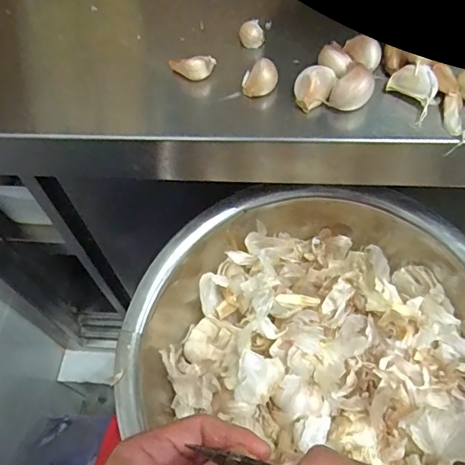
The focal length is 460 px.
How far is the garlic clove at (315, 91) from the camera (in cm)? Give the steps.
Edge pixels: (326, 67), (304, 112)
Actual size ≈ 3.5 cm
Apparent size = √((326 - 304)² + (112 - 67)²) = 50 px
Depth = focal length · actual size / apparent size = 460 · 3.5 / 50 = 32.2 cm
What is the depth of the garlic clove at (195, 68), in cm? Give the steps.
Edge pixels: (170, 68), (216, 61)
Actual size ≈ 3.4 cm
Apparent size = √((216 - 170)² + (68 - 61)²) = 47 px
Depth = focal length · actual size / apparent size = 460 · 3.4 / 47 = 33.3 cm
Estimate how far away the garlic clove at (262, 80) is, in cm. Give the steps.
Edge pixels: (260, 58), (260, 97)
Actual size ≈ 2.7 cm
Apparent size = 97 - 58 = 39 px
Depth = focal length · actual size / apparent size = 460 · 2.7 / 39 = 31.8 cm
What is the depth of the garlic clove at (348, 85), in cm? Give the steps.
Edge pixels: (365, 67), (340, 111)
Actual size ≈ 3.3 cm
Apparent size = √((365 - 340)² + (111 - 67)²) = 51 px
Depth = focal length · actual size / apparent size = 460 · 3.3 / 51 = 29.8 cm
